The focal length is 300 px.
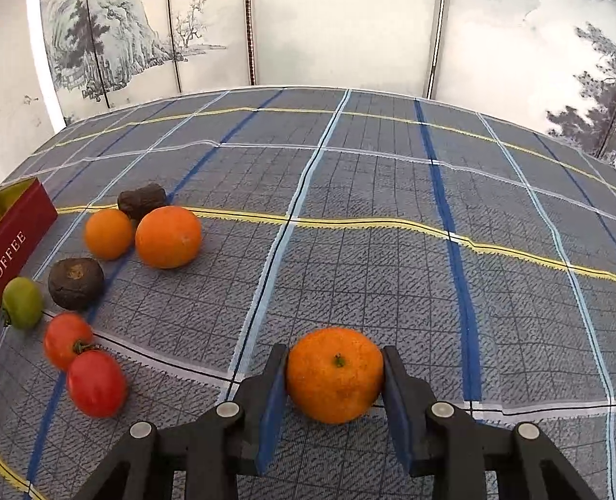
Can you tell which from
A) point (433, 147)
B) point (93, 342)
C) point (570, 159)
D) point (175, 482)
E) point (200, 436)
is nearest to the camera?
point (200, 436)

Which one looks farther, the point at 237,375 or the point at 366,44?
the point at 366,44

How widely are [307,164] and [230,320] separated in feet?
0.496

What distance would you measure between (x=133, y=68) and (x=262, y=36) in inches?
29.76

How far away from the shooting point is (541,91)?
0.476 m

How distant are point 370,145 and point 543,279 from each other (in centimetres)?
19.2

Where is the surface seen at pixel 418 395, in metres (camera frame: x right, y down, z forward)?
(0.033, 0.044, 0.077)

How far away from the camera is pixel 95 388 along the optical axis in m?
0.092

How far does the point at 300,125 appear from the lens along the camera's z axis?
1.015 feet

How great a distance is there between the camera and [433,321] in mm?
132

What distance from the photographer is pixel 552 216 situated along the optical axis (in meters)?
0.195

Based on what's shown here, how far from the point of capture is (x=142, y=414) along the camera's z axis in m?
0.105

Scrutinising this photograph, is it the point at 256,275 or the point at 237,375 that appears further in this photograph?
the point at 256,275

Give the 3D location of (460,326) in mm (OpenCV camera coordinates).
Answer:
(75, 37, 129)

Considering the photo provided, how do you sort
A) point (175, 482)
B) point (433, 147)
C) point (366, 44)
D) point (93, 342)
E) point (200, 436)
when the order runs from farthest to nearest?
point (366, 44)
point (433, 147)
point (93, 342)
point (175, 482)
point (200, 436)

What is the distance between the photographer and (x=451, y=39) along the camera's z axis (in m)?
0.530

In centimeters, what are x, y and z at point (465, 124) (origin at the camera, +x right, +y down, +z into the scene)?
(20.5, -17.4, 33.3)

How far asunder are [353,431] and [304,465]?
0.024 metres

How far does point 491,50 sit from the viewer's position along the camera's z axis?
49.4 centimetres

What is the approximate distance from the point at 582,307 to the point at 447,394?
12.5cm

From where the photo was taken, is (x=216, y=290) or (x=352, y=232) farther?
(x=352, y=232)

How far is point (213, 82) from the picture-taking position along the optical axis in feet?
2.873

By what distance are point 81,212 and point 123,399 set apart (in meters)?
0.211
